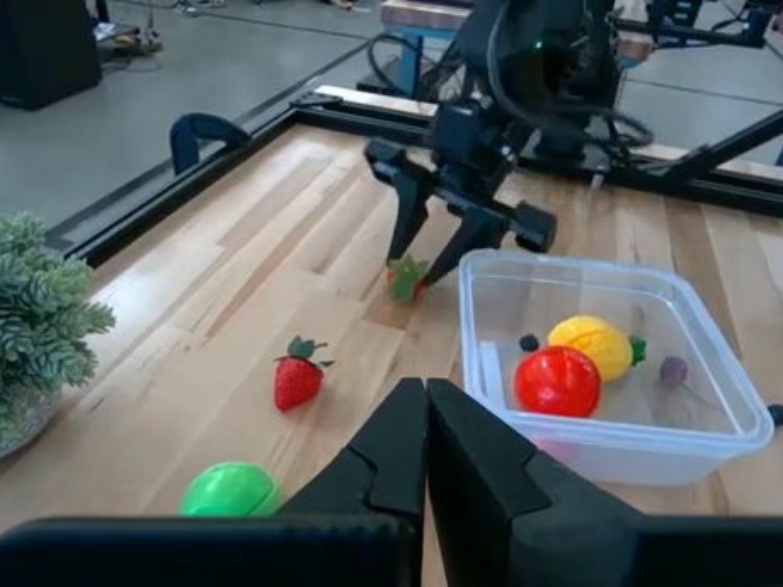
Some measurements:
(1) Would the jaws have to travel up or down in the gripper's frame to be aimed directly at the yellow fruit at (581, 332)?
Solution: down
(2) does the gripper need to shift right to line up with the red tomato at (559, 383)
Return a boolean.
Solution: True
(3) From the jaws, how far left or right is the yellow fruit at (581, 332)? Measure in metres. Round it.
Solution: 0.13 right
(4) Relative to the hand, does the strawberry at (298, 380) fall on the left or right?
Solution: left
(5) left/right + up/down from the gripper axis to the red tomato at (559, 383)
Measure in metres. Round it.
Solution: 0.10 right, 0.11 down
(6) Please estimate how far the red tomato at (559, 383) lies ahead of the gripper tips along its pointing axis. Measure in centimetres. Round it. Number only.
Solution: 22
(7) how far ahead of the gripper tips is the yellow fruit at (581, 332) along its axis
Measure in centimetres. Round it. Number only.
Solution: 27
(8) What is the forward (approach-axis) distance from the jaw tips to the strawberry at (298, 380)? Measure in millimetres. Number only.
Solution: 231
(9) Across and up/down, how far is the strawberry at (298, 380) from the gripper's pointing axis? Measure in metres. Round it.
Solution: 0.07 left, 0.11 down
